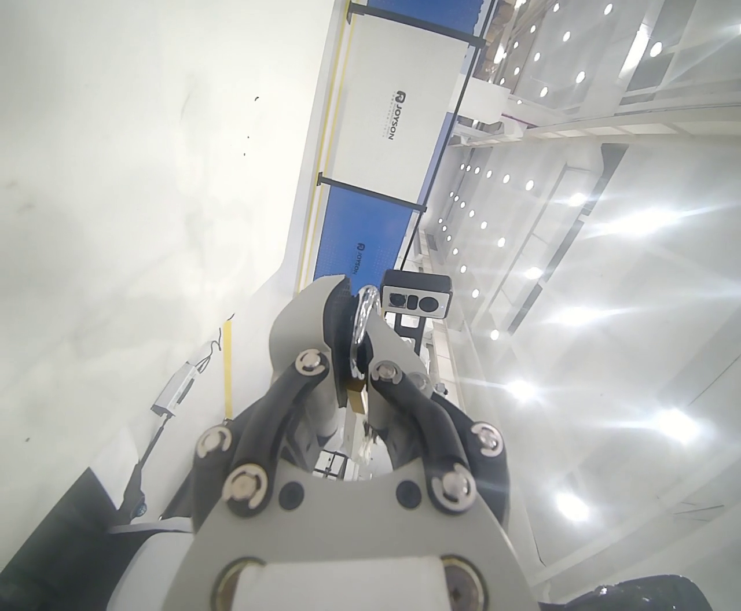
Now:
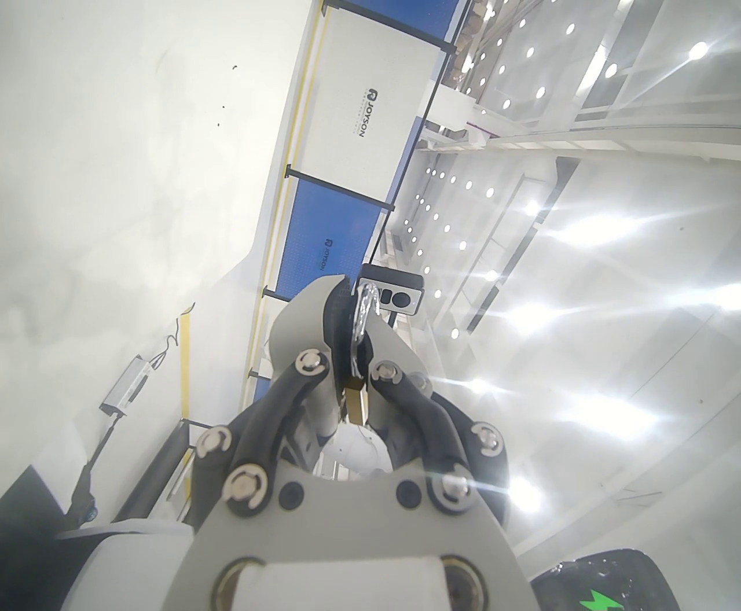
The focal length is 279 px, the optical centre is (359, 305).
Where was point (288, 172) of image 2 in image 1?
[320, 180]
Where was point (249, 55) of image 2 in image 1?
[269, 84]
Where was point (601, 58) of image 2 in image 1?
[643, 37]
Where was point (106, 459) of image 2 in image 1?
[158, 456]
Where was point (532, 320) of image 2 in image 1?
[581, 319]
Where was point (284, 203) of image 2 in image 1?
[317, 210]
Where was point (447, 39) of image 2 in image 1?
[475, 33]
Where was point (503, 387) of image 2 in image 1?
[549, 392]
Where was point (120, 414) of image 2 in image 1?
[169, 415]
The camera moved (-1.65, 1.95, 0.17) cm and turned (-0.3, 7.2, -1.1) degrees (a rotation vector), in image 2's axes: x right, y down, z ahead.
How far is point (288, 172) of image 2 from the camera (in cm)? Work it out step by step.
Same point in image 1: (320, 180)
Lens distortion: small
Without the rotation = (320, 180) rotated by (0.3, -7.2, 1.1) degrees = (286, 174)
Shift in x = 286 − 288 = -2 px, too small to triangulate
Depth by eye ≈ 278.9 cm
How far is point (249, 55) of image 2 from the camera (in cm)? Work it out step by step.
Same point in image 1: (269, 84)
Lens distortion: too large to triangulate
Depth by eye ≈ 31.9 cm
